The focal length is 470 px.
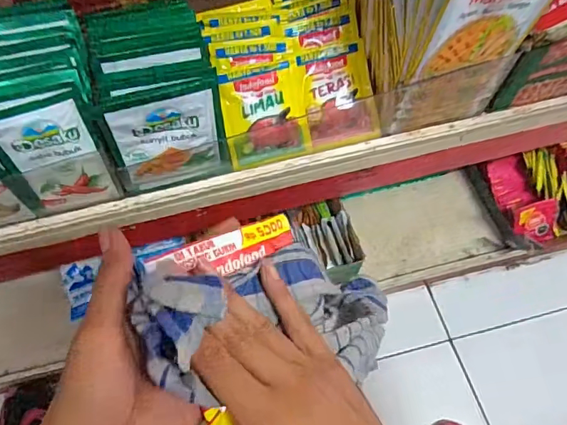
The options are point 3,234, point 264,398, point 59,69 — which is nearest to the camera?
point 264,398

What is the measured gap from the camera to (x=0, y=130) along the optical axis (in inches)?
11.00

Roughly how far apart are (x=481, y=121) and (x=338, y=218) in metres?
0.349

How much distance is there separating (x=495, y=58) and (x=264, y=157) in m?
0.184

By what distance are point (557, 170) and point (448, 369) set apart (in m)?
0.377

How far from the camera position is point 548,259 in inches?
35.11

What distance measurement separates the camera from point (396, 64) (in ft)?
1.144

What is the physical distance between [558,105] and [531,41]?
10.0cm

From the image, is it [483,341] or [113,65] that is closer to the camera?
[113,65]

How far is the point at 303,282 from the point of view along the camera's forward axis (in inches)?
12.62

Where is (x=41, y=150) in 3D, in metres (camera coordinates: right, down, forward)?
(-0.159, -0.041, 0.296)

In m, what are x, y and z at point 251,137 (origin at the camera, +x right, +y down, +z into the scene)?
(-0.026, -0.060, 0.369)

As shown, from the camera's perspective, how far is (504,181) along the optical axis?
0.818 m

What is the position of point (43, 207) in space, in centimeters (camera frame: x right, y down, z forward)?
(-18.2, -0.3, 34.0)

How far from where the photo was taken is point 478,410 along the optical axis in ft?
2.530

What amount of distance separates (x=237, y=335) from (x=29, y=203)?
191mm

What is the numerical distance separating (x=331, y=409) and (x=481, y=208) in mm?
671

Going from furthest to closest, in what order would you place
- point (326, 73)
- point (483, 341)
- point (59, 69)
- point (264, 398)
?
point (483, 341), point (326, 73), point (59, 69), point (264, 398)

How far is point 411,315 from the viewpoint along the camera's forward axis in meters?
0.861

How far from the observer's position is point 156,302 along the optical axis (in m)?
0.229

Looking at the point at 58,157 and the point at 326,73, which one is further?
the point at 326,73

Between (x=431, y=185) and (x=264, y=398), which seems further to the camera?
(x=431, y=185)

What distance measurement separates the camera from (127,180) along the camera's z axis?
34.5 centimetres
